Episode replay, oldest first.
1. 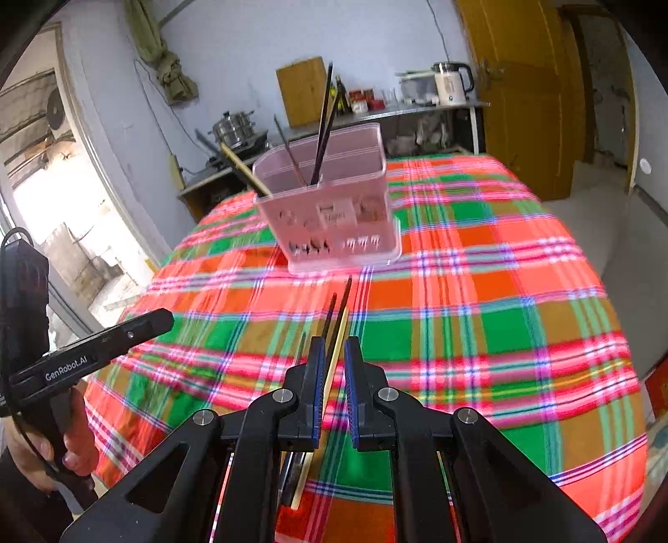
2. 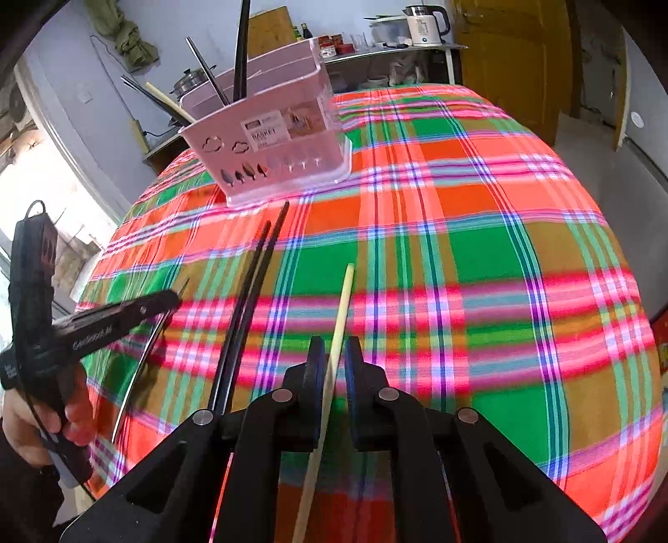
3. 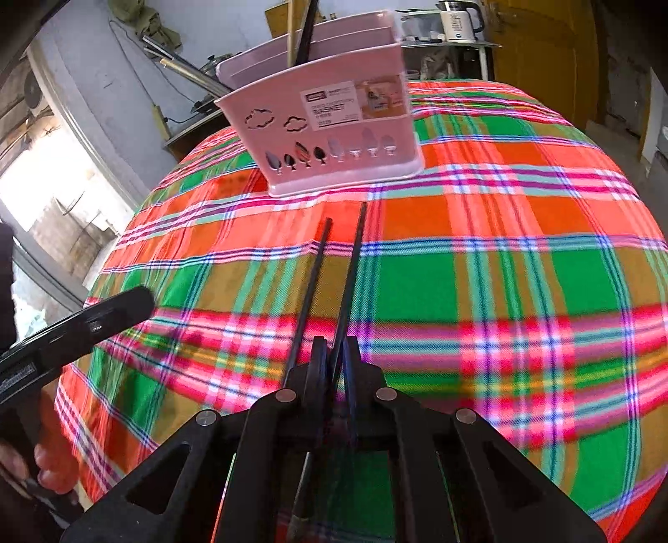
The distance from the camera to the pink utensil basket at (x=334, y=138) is 0.177 metres.
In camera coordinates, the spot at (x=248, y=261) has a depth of 0.189 metres.
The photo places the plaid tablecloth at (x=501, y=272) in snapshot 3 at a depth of 0.120 metres.
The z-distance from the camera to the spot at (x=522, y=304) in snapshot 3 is 0.107 metres.
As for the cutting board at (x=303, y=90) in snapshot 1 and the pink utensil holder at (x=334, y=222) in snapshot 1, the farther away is the cutting board.
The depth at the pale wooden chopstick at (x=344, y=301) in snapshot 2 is 0.156 metres.
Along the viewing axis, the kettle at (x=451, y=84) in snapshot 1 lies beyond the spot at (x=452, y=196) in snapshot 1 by 0.545 metres.
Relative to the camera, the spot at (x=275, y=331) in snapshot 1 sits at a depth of 0.268 metres.
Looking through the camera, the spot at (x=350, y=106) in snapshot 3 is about 0.150 metres away.
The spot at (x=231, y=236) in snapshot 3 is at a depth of 0.215 metres.
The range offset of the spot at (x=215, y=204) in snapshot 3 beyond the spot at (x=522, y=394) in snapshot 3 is 0.175 metres.
